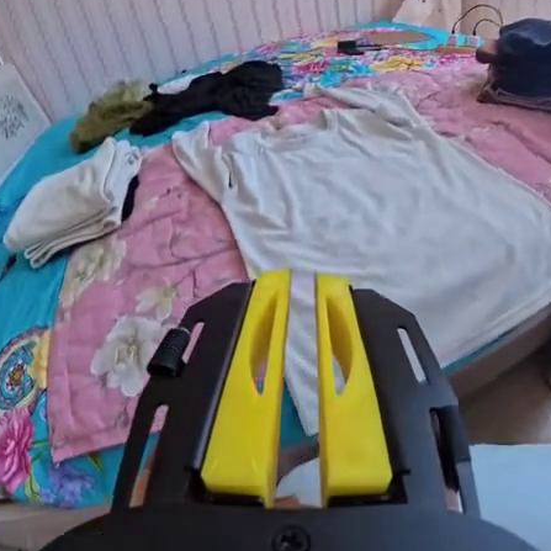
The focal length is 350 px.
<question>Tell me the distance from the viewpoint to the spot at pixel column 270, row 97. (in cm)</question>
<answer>Approximately 120.6 centimetres.</answer>
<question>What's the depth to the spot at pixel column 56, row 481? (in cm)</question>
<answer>Estimated at 43.9 centimetres.</answer>
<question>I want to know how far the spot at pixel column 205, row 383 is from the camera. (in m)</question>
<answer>It's 0.080 metres away.</answer>
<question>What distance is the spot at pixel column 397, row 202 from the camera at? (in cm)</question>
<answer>62.2 centimetres.</answer>
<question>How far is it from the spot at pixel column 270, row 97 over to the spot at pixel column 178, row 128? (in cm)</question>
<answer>My estimate is 36.4 centimetres.</answer>
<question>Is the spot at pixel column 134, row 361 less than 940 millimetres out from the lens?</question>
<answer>Yes</answer>
